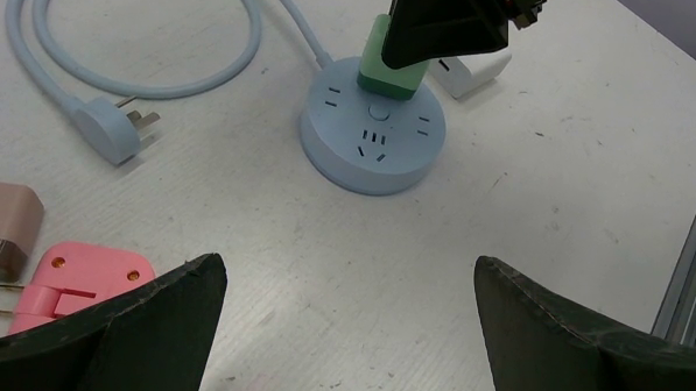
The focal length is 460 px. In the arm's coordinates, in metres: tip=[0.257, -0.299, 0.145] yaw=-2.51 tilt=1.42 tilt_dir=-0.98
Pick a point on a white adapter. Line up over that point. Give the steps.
White adapter: pixel (472, 73)
Going straight down, the gripper lands at: (288, 355)
Gap right in the image ~ 0.119 m
Gap up in the image ~ 0.218 m
Image right, in the arm's axes = (cos(yaw), sin(yaw)) = (cos(-2.51), sin(-2.51)) = (-0.807, -0.590)
Image up, in the arm's axes = (-sin(yaw), cos(yaw)) = (0.590, -0.807)
Move = gap right * image right + gap up * image up = 0.119 * (-0.807, -0.590) + 0.218 * (0.590, -0.807) = (0.033, -0.246) m
New position = tip + move = (0.257, -0.299) + (0.033, -0.246) = (0.290, -0.545) m
Length of the move = sqrt(0.033**2 + (-0.246)**2) = 0.248 m
Lined up already (within 0.02 m)? 0.248 >= 0.02, so no
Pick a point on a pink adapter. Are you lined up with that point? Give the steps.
Pink adapter: pixel (75, 281)
Going straight down, the gripper lands at: (288, 355)
Gap right in the image ~ -0.112 m
Gap up in the image ~ 0.024 m
Image right, in the arm's axes = (cos(yaw), sin(yaw)) = (cos(-2.51), sin(-2.51)) = (-0.807, -0.590)
Image up, in the arm's axes = (-sin(yaw), cos(yaw)) = (0.590, -0.807)
Move = gap right * image right + gap up * image up = -0.112 * (-0.807, -0.590) + 0.024 * (0.590, -0.807) = (0.105, 0.047) m
New position = tip + move = (0.257, -0.299) + (0.105, 0.047) = (0.362, -0.252) m
Length of the move = sqrt(0.105**2 + 0.047**2) = 0.115 m
Lined up (within 0.02 m)? 0.115 >= 0.02, so no
